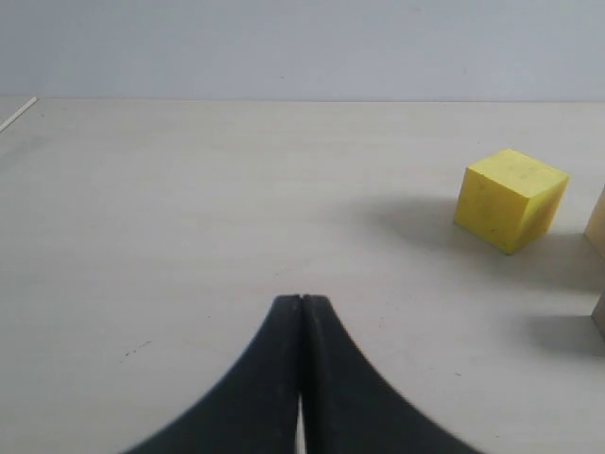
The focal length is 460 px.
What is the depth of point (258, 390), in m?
0.075
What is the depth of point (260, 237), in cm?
41.6
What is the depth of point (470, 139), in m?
0.573
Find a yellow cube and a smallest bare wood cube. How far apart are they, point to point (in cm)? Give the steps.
Yellow cube: pixel (511, 193), depth ~ 37.4 cm
Smallest bare wood cube: pixel (596, 229), depth ~ 40.8 cm
Offset across the image ~ 9.3 cm
Depth offset = 40.8 - 37.4 = 3.4 cm
Distance = sqrt(offset across the image**2 + depth offset**2) = sqrt(9.3**2 + 3.4**2) = 9.9 cm
